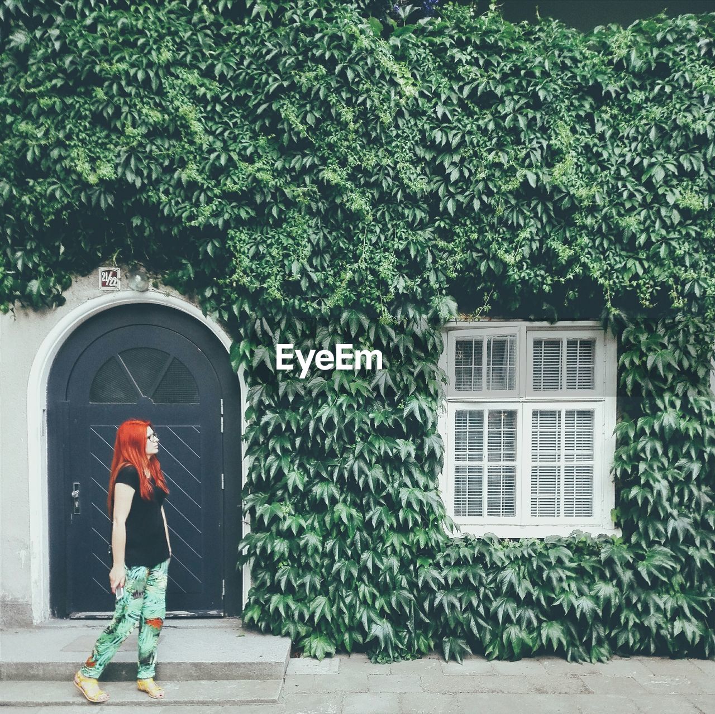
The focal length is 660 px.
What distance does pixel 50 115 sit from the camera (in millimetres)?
5074

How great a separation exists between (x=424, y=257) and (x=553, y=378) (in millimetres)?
1547

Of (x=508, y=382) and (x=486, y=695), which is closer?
(x=486, y=695)

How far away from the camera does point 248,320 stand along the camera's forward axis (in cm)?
533

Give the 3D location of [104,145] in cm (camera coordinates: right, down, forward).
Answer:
(-198, -165, 512)

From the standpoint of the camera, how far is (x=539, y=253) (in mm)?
5344

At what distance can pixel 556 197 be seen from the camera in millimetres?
5238

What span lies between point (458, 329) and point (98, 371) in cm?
307

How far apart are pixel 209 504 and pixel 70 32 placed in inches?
153

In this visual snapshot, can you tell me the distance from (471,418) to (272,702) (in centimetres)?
266

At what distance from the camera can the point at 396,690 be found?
4652mm

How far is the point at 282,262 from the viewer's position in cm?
521

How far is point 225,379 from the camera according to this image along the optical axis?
5582mm

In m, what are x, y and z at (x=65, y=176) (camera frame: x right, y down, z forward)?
(-2.29, -1.41, 5.14)

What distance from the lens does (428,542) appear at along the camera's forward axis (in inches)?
205

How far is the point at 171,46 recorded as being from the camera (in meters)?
5.06

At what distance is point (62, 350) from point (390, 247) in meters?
2.90

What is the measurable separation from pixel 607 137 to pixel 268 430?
3.56 metres

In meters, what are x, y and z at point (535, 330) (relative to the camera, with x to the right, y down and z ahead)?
(1.51, -0.23, 5.57)
